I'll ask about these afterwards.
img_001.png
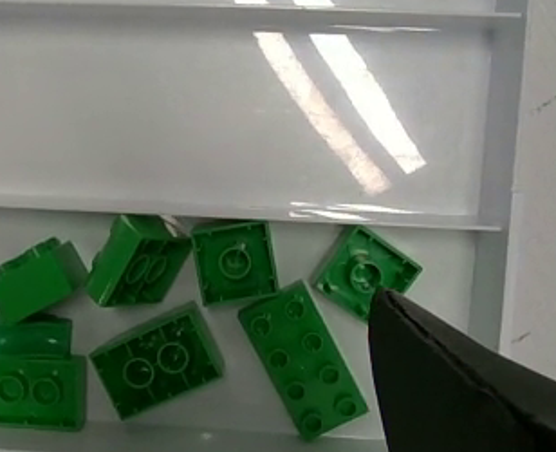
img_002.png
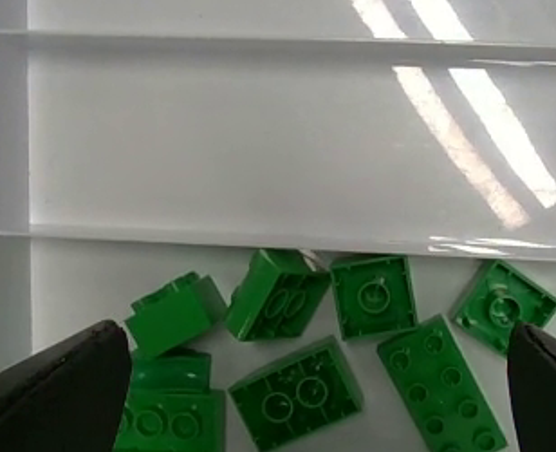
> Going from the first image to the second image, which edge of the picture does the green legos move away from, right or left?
Left.
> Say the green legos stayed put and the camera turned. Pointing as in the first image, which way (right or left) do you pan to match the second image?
Left.
